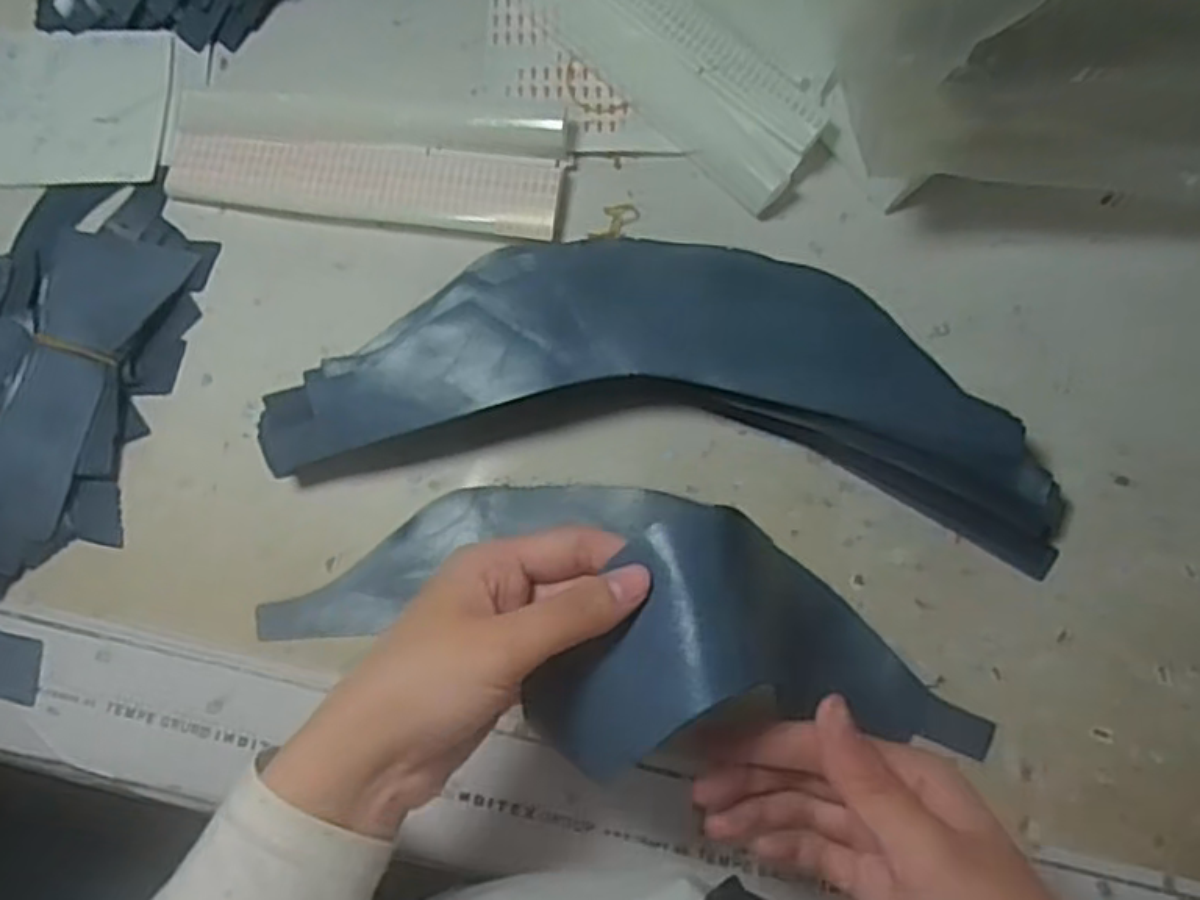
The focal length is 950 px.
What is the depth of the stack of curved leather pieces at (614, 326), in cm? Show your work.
Endpoints: (268, 396), (1065, 503)
True span ≈ 38.4 cm
Span in the image = √((1065 - 268)² + (503 - 396)²) = 804 px
Distance from the camera = focal length · true span / span in the image = 950 · 38.4 / 804 = 45.4 cm
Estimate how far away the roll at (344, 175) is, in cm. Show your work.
Endpoints: (174, 136), (565, 175)
True span ≈ 20.5 cm
Span in the image = √((565 - 174)² + (175 - 136)²) = 393 px
Distance from the camera = focal length · true span / span in the image = 950 · 20.5 / 393 = 49.6 cm
